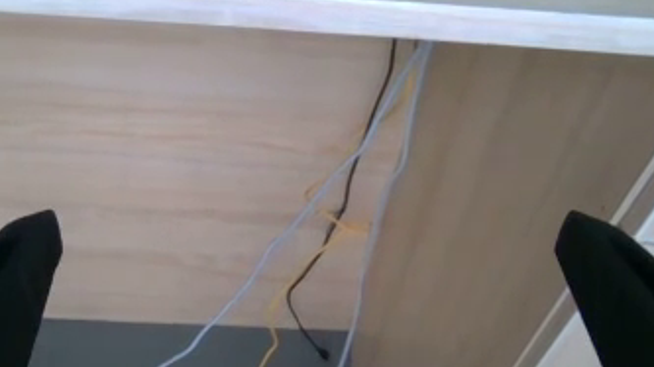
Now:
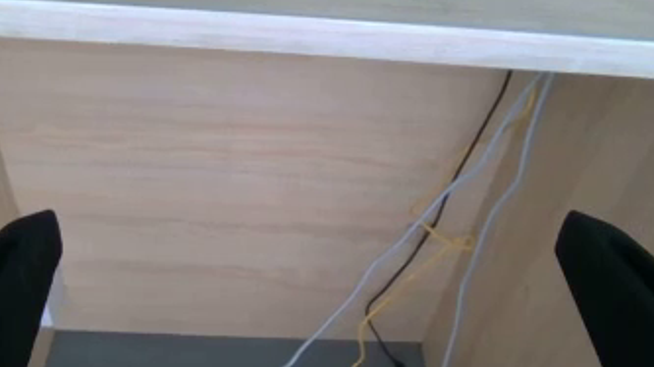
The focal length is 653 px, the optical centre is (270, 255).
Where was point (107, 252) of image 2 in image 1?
hidden
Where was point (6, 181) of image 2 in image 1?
out of view
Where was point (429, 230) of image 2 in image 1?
[337, 215]
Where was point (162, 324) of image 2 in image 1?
[87, 310]
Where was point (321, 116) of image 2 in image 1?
[213, 99]
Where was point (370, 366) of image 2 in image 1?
[287, 352]
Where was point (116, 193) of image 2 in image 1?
[23, 176]
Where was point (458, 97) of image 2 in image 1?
[347, 79]
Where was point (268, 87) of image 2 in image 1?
[156, 69]
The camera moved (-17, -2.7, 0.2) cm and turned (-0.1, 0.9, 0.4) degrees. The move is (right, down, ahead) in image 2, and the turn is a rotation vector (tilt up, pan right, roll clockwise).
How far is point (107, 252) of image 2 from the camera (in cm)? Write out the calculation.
In image 1: hidden, so can't triangulate
Depth by eye: about 113.9 cm
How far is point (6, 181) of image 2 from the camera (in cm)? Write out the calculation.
In image 1: out of view, so can't triangulate
Depth by eye: about 100.6 cm
